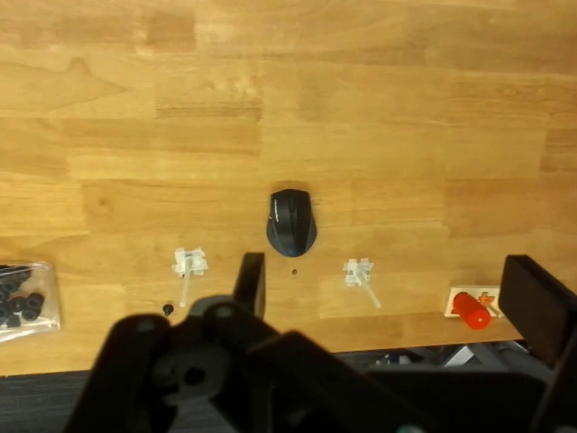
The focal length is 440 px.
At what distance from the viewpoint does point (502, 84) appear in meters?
0.61

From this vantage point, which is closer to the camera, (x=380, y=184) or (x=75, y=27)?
(x=75, y=27)

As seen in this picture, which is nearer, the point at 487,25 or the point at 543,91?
the point at 487,25

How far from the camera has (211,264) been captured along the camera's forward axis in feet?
2.11

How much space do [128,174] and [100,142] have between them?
0.05 m

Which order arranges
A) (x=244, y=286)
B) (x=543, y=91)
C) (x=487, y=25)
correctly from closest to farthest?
(x=244, y=286), (x=487, y=25), (x=543, y=91)

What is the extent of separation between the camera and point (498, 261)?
28.11 inches

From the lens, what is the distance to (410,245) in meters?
0.68

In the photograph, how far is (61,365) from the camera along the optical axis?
66.6 cm

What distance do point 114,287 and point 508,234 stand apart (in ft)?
1.99

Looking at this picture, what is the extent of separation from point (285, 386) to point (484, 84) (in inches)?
24.64

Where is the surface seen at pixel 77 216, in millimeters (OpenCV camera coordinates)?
(-279, 0, 590)

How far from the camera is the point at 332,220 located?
644 mm

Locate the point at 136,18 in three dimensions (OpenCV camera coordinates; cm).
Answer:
(-17.8, -23.1, 52.0)

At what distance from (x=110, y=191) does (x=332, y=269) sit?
333 mm

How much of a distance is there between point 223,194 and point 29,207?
24.7cm

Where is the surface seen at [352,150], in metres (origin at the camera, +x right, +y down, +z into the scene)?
(0.089, -0.091, 0.612)

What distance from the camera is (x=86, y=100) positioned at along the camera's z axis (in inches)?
21.36

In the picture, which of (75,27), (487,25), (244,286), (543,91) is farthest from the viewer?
(543,91)

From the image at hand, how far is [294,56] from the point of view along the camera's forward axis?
0.56 metres

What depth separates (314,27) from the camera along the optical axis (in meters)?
0.55

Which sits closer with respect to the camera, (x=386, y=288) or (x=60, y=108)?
(x=60, y=108)

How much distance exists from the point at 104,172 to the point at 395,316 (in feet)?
1.61
